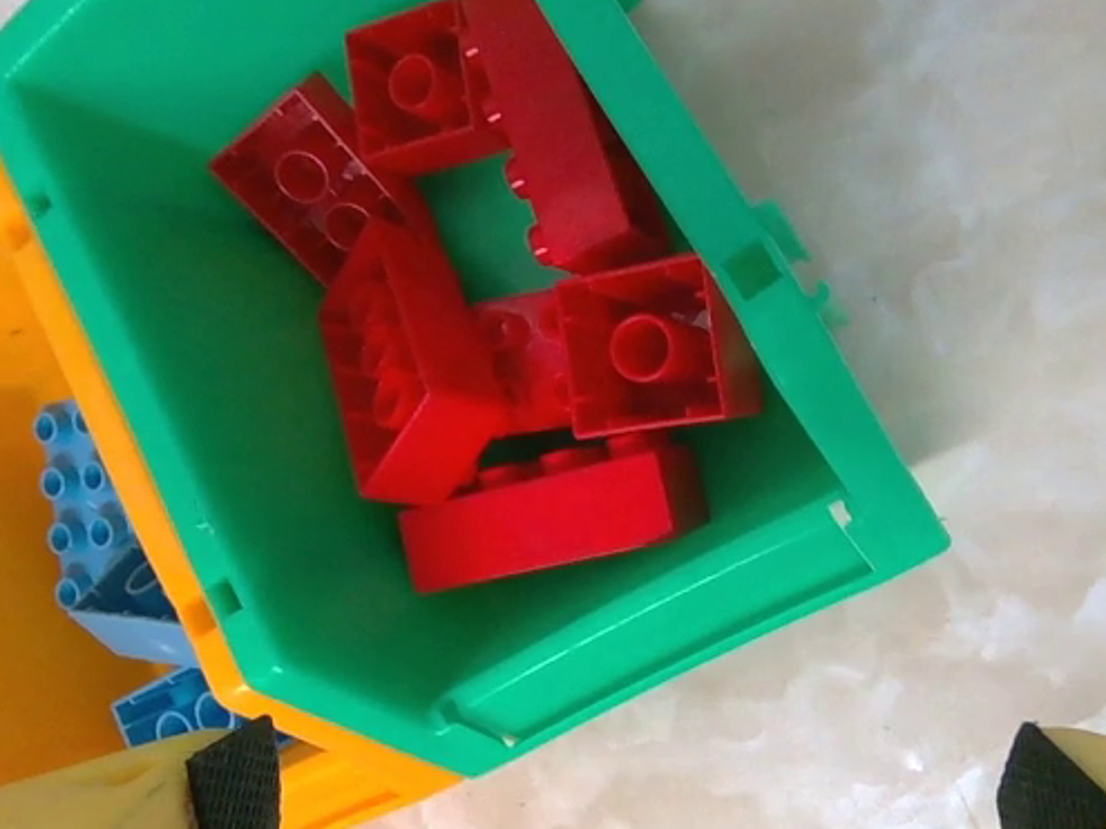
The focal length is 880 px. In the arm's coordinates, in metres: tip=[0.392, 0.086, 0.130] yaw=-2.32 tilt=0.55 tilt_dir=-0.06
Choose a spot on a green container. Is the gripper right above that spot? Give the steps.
Green container: at (206, 1)
Going straight down, the gripper lands at: (790, 604)
Gap right in the picture ≈ -0.114 m
Gap up in the picture ≈ 0.122 m
Picture right, in the arm's axes = (cos(yaw), sin(yaw)) = (cos(-2.32), sin(-2.32)) = (-0.681, -0.732)
Picture up, in the arm's axes = (-sin(yaw), cos(yaw)) = (0.732, -0.681)
Move = gap right * picture right + gap up * picture up = -0.114 * (-0.681, -0.732) + 0.122 * (0.732, -0.681) = (0.167, 0.000) m
Goal = tip + move = (0.392, 0.086) + (0.167, 0.000) = (0.559, 0.086) m
Distance to move = sqrt(0.167^2 + 0.000^2) = 0.167 m
Lined up (within 0.02 m)? 0.167 >= 0.02, so no
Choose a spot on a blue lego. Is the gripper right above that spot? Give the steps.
Blue lego: at (175, 704)
Going straight down, the gripper lands at: (790, 604)
Gap right in the picture ≈ -0.171 m
Gap up in the picture ≈ -0.043 m
Picture right, in the arm's axes = (cos(yaw), sin(yaw)) = (cos(-2.32), sin(-2.32)) = (-0.681, -0.732)
Picture up, in the arm's axes = (-sin(yaw), cos(yaw)) = (0.732, -0.681)
Move = gap right * picture right + gap up * picture up = -0.171 * (-0.681, -0.732) + (-0.043) * (0.732, -0.681) = (0.085, 0.154) m
Goal = tip + move = (0.392, 0.086) + (0.085, 0.154) = (0.477, 0.240) m
Distance to move = sqrt(0.085^2 + 0.154^2) = 0.176 m
Lined up (within 0.02 m)? 0.176 >= 0.02, so no
